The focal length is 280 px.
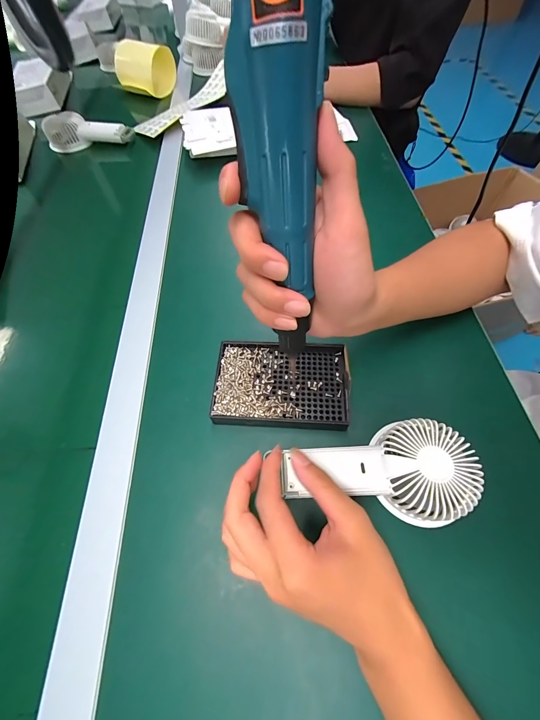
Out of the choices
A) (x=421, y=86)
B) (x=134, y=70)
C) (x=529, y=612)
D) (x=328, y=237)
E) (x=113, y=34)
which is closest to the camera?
(x=328, y=237)

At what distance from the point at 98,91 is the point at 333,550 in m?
1.314

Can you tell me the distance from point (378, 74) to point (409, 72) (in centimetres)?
5.7

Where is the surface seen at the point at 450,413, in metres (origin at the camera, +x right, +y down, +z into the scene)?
(0.186, 0.055, 0.291)

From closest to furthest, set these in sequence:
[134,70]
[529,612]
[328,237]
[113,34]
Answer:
[328,237]
[529,612]
[134,70]
[113,34]

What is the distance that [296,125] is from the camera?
14.0 cm

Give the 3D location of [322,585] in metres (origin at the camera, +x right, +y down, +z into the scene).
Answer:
(0.031, 0.132, 0.166)

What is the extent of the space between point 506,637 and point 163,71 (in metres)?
1.131

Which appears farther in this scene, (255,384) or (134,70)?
(134,70)

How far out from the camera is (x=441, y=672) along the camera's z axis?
171 millimetres

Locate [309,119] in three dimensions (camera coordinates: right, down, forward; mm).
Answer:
(19, -119, 140)

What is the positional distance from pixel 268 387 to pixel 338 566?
0.164 metres

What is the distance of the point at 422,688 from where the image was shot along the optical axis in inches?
6.42

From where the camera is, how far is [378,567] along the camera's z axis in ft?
0.605

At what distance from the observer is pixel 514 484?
0.809 ft

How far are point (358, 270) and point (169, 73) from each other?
90.4 cm

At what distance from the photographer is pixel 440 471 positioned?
0.229 meters

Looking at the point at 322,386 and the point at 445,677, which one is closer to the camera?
the point at 445,677

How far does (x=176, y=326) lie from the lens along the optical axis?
0.431 m

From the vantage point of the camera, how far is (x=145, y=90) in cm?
64.9

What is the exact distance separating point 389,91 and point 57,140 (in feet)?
2.229

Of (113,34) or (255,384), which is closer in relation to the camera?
(255,384)

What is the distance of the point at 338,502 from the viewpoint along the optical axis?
0.196m
